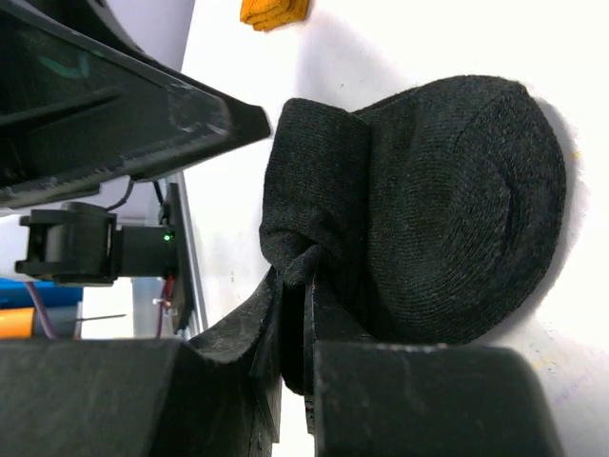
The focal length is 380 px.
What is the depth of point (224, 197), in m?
0.328
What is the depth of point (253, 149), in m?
0.272
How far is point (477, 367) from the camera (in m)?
0.032
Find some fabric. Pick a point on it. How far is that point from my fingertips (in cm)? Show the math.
Where the fingertips would meet: at (298, 273), depth ≈ 14.9 cm
Fabric: at (423, 195), depth ≈ 11.3 cm
Ahead = object depth − fingertip depth = 11.3 − 14.9 = -3.6 cm
Right of the fingertips ≈ 3.9 cm
Down from the fingertips ≈ -2.8 cm
Total distance = √(ahead² + right² + down²) = √((-3.6)² + 3.9² + (-2.8)²) = 6.0 cm
